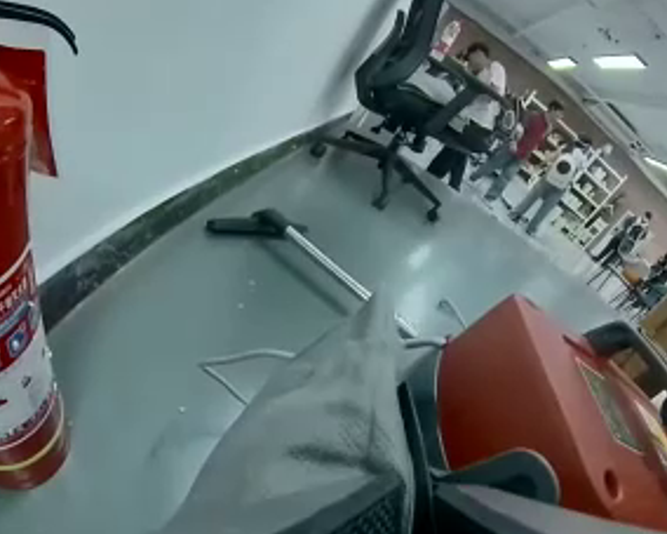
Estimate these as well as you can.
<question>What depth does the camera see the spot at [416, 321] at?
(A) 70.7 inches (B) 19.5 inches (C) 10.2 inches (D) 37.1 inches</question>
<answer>(D) 37.1 inches</answer>
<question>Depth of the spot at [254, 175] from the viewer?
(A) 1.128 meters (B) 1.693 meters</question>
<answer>(A) 1.128 meters</answer>
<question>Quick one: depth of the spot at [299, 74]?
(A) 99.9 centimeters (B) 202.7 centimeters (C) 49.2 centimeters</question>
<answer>(A) 99.9 centimeters</answer>
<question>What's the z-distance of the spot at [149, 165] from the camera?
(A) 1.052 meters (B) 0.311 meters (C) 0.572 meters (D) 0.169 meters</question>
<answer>(C) 0.572 meters</answer>
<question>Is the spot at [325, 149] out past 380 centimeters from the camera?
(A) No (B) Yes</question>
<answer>(A) No</answer>
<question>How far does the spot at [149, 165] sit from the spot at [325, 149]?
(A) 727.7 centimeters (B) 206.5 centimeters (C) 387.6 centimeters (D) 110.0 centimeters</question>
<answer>(D) 110.0 centimeters</answer>
